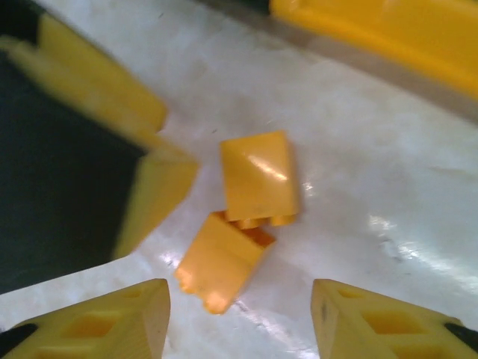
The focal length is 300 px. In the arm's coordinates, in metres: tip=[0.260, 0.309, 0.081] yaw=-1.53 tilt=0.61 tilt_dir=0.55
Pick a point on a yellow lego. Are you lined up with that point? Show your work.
Yellow lego: at (225, 254)
Where the gripper would land if lowered vertically: (283, 256)
Offset right in the picture ≈ -0.021 m
Offset up in the picture ≈ 0.006 m
Picture right, in the arm's axes = (cos(yaw), sin(yaw)) = (cos(-1.53), sin(-1.53)) = (0.041, -0.999)
Picture up, in the arm's axes = (-sin(yaw), cos(yaw)) = (0.999, 0.041)
Move = offset right * picture right + offset up * picture up = -0.021 * (0.041, -0.999) + 0.006 * (0.999, 0.041) = (0.005, 0.021) m
Goal = tip + move = (0.260, 0.309) + (0.005, 0.021) = (0.265, 0.330) m
Length of the move = sqrt(0.005^2 + 0.021^2) = 0.022 m
Lined up (within 0.02 m)? 0.022 >= 0.02, so no
